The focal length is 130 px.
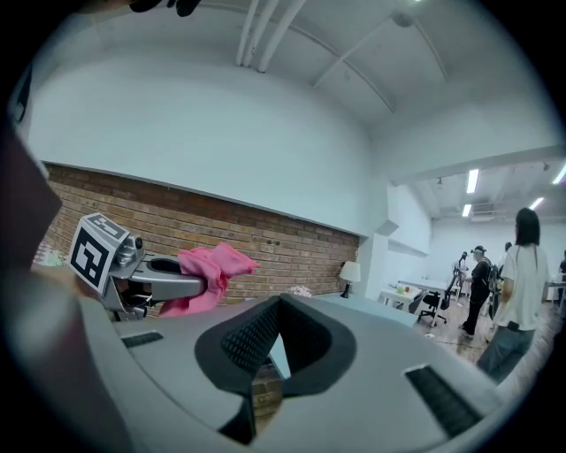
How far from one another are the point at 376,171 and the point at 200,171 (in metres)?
1.796

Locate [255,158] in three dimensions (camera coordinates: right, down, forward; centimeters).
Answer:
(-17.9, -43.4, 80.8)

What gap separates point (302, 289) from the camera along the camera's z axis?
75.5 centimetres

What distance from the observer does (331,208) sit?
42.55 inches

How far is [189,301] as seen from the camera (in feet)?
0.492

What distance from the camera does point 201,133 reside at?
0.655 metres

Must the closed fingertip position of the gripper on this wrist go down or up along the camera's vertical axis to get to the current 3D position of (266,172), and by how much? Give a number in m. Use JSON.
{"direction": "up", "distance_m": 0.398}

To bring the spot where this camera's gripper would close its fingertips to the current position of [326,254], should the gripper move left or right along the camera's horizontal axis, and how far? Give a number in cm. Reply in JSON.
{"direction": "right", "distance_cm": 42.8}

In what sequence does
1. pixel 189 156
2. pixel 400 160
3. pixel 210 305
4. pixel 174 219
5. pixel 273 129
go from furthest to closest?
pixel 400 160 > pixel 273 129 > pixel 174 219 > pixel 189 156 > pixel 210 305

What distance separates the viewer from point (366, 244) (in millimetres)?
1351

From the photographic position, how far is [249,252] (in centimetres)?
91.0

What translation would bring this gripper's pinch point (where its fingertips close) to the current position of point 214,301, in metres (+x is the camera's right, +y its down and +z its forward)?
(-0.089, 0.054, 0.055)

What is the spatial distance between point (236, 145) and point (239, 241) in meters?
0.637

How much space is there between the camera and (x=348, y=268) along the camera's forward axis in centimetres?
114.1

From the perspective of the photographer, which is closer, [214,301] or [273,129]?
[214,301]

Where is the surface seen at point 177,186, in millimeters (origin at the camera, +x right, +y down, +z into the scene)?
(-591, -220, 619)

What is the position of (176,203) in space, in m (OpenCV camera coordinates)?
(-0.670, -0.141, 0.707)

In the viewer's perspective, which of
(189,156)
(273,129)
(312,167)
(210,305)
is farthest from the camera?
(312,167)

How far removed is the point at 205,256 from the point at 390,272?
277.5cm

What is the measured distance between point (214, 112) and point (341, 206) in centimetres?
124.4

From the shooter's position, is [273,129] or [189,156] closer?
[189,156]

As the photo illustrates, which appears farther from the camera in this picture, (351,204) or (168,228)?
(351,204)

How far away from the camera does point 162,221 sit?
0.665 m

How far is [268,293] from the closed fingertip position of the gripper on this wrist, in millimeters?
975

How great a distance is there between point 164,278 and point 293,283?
1.039 meters

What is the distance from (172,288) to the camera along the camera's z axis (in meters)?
0.132

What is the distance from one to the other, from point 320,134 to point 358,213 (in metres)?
0.853
